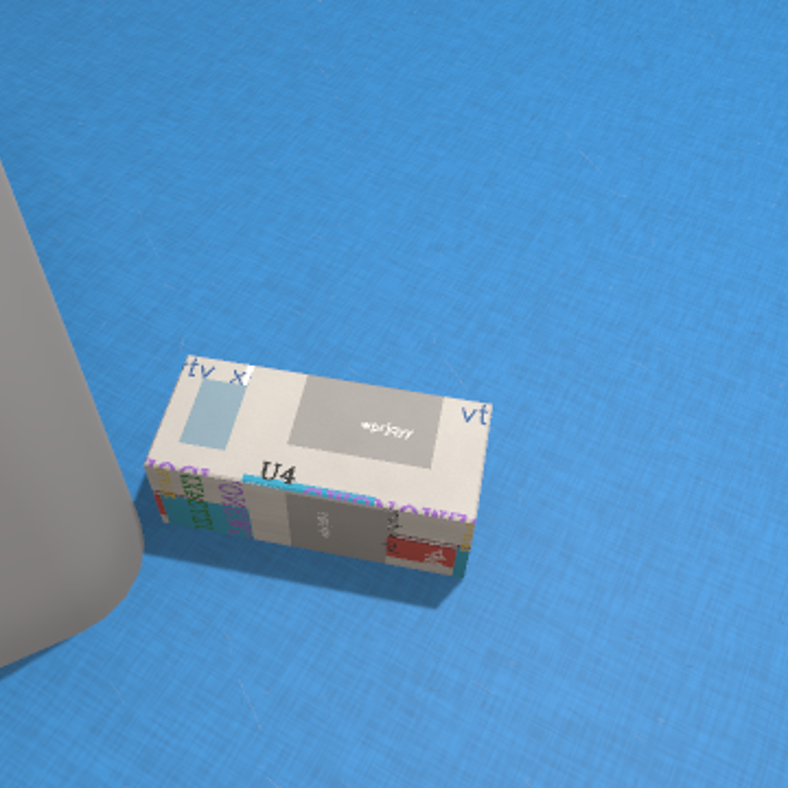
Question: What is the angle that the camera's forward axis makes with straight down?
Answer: 37°

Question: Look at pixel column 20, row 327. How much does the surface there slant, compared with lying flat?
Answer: 90°

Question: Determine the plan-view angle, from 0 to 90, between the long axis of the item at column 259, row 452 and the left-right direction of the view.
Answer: 10°

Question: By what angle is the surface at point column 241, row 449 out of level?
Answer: 0°

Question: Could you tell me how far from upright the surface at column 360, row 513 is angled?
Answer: 1°

